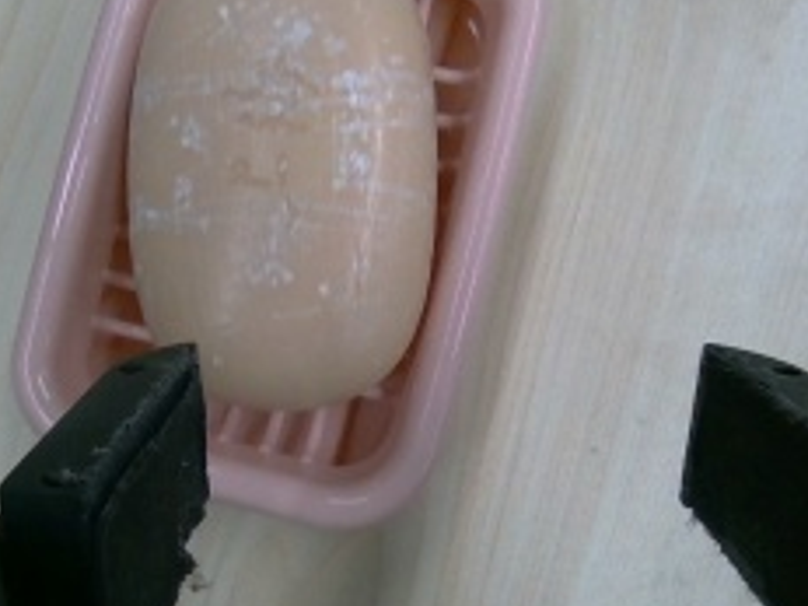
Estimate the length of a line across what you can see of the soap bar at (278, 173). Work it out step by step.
Real span ≈ 5.6 cm
Edges: (127, 173), (435, 173)
Span in the image = 435 - 127 = 308 px
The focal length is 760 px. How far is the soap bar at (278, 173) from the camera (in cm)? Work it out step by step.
Distance = focal length × real span / span in the image = 760 × 5.6 / 308 = 13.8 cm
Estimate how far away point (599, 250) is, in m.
0.17
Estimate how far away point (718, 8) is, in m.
0.17
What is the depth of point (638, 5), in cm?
17.5
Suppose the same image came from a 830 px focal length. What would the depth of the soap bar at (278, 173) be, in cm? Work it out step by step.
Distance = focal length × real span / span in the image = 830 × 5.6 / 308 = 15.1 cm
